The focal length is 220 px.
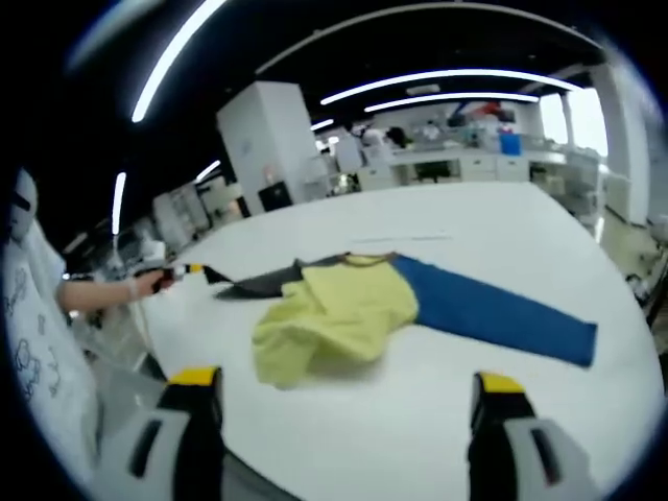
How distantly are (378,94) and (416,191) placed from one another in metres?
5.762

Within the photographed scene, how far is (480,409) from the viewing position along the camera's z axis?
2.51 inches

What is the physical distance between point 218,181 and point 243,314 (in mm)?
5609

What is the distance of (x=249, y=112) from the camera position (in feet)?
7.235

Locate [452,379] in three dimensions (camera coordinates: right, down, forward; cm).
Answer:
(13.1, 13.4, 21.7)

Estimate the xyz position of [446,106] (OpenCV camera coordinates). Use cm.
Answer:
(300.2, -473.8, 458.3)

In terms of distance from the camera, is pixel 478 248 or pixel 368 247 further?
pixel 368 247

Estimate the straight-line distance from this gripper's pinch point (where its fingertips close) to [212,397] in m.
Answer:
0.089

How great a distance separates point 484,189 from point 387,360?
884 mm

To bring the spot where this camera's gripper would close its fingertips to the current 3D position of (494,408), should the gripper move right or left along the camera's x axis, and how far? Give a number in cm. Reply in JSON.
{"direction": "right", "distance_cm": 4.9}

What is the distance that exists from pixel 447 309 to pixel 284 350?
25.2 cm

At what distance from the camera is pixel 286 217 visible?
46.60 inches

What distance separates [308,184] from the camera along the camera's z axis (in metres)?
2.920

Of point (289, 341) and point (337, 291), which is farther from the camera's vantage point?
point (337, 291)

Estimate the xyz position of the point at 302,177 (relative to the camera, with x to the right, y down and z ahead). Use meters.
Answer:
(-0.581, -1.278, 2.860)

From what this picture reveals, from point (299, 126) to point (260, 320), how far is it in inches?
128.90

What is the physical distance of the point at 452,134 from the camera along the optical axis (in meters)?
4.392

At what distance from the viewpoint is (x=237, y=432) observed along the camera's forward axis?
21.3 centimetres

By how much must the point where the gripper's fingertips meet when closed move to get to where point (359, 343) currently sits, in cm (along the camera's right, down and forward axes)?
(0.9, 3.8, 13.3)

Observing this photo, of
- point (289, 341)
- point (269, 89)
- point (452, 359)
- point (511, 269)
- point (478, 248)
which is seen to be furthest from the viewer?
point (269, 89)

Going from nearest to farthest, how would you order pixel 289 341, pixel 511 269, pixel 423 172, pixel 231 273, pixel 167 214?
pixel 289 341
pixel 511 269
pixel 231 273
pixel 423 172
pixel 167 214

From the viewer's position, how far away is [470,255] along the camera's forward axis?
1.361ft

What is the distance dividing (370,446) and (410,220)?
2.023ft

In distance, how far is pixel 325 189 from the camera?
2997 millimetres

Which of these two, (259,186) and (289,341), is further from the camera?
(259,186)

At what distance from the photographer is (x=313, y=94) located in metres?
3.601

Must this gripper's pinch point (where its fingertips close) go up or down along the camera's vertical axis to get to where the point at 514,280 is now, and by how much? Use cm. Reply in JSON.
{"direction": "up", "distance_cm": 3.4}
